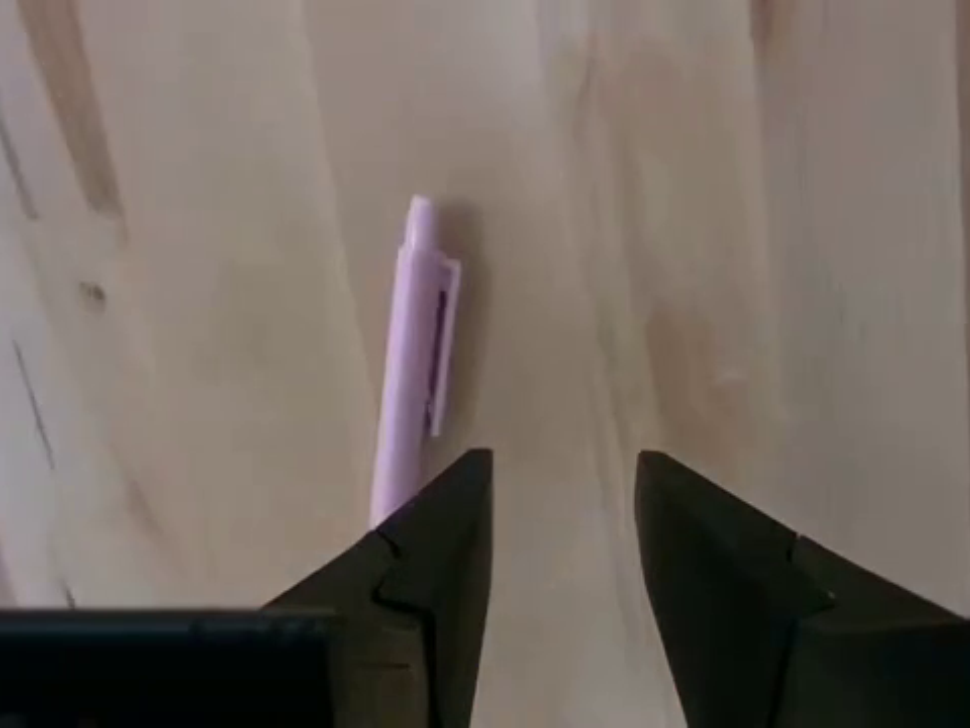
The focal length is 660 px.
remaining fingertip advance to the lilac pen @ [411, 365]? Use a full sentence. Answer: Measured along the approach axis, the fingertips are short of the lilac pen @ [411, 365] by 0.032 metres.
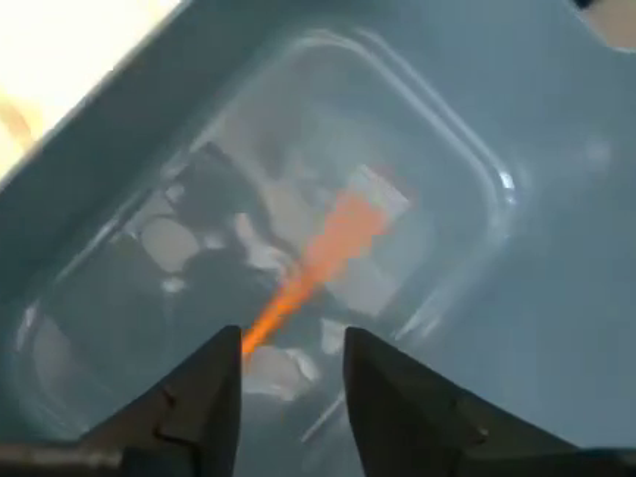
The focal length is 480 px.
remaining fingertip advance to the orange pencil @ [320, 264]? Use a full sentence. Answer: Measured along the approach axis, the fingertips are short of the orange pencil @ [320, 264] by 0.123 metres.
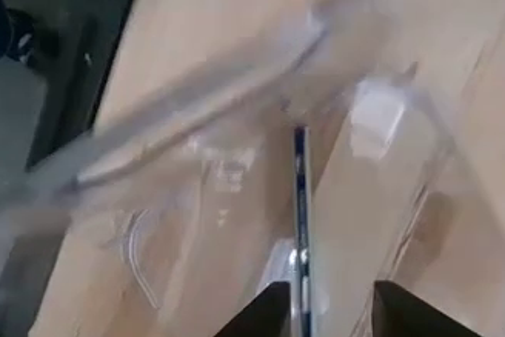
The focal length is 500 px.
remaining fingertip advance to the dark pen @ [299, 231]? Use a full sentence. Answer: Measured along the approach axis, the fingertips are short of the dark pen @ [299, 231] by 0.101 metres.
